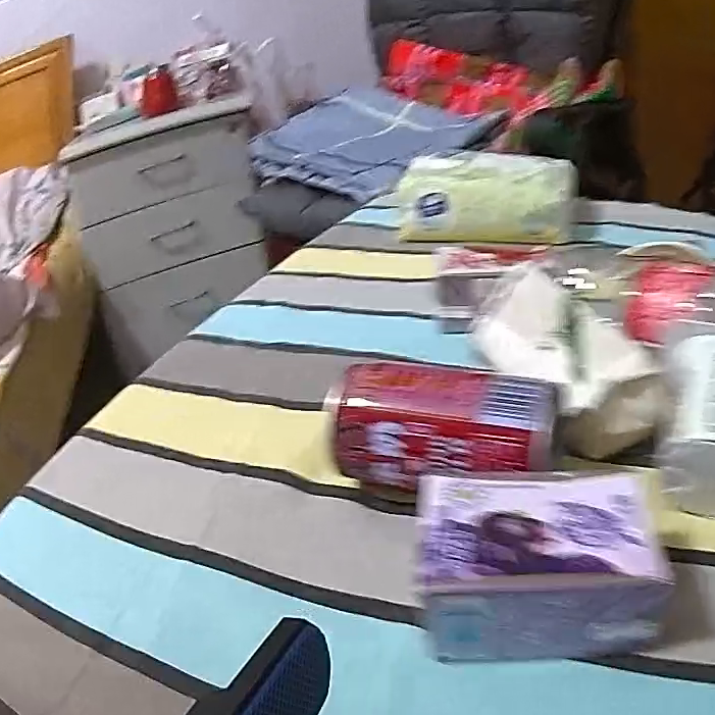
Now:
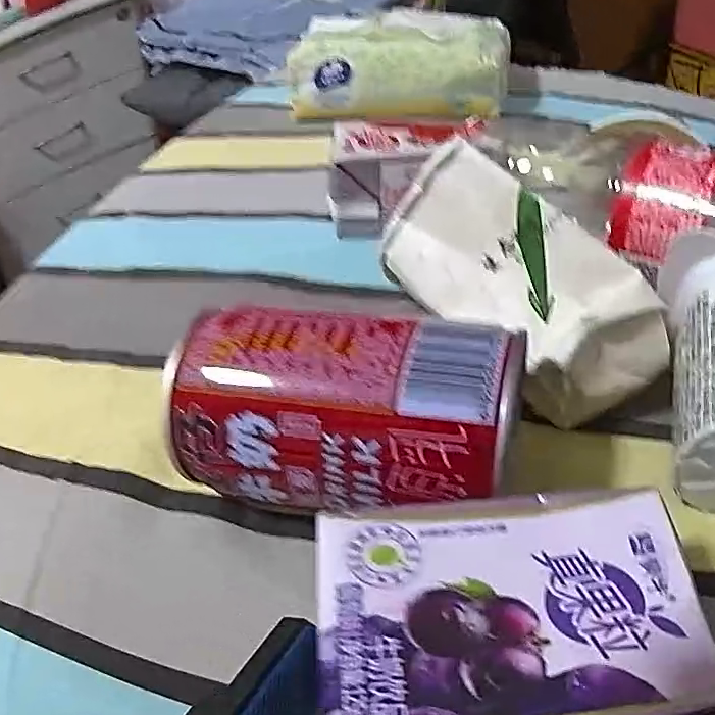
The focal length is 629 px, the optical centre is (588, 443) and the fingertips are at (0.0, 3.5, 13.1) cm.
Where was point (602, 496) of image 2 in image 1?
[601, 474]
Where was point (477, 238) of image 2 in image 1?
[536, 330]
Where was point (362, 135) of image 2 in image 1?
[459, 256]
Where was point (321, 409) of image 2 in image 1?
[433, 419]
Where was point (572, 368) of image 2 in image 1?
[599, 414]
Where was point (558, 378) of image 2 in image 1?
[590, 422]
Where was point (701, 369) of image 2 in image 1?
[676, 408]
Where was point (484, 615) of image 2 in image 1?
[520, 526]
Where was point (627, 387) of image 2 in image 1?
[638, 430]
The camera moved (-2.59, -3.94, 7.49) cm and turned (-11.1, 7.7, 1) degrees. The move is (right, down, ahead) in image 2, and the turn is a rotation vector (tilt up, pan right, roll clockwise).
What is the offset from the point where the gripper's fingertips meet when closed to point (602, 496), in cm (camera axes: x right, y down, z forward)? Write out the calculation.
In image 1: (601, 474)
Lens distortion: small
Without the rotation = (601, 474) rotated by (11.1, -7.7, -1) degrees = (515, 352)
Shift in y = 352 - 496 = -144 px
Pixels from centre = 352 - 443 = -91 px
Depth = (focal length * move down - pixels from centre * move ahead) / shift = (629 * (-3.94) - (-91) * 7.49) / (-144) = (-2478.26 - (-681.59)) / (-144) = -1796.67 / (-144) = 12.5 cm
Right of the camera = (x - centre x) * depth / focal length = (602 - 588) * 12.5 / 629 = 0.3 cm
Down from the camera = (y - centre y) * depth / focal length = (496 - 443) * 12.5 / 629 = 1.1 cm
From the fingertips = (right, down, depth) - fingertips = (0.3, 1.1, 12.5) - (0.0, 3.5, 13.1) = (0.3, -2.4, -0.6) cm
Between the fingers? no
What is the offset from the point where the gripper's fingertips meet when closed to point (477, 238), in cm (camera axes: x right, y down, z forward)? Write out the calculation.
In image 1: (536, 330)
Lens distortion: too large to triangulate
Depth by eye ~ 17.2 cm
Right of the camera ~ -3.2 cm
Down from the camera ~ -5.9 cm
From the fingertips = (right, down, depth) - fingertips = (-3.2, -5.9, 17.2) - (0.0, 3.5, 13.1) = (-3.2, -9.4, 4.1) cm
Between the fingers? no
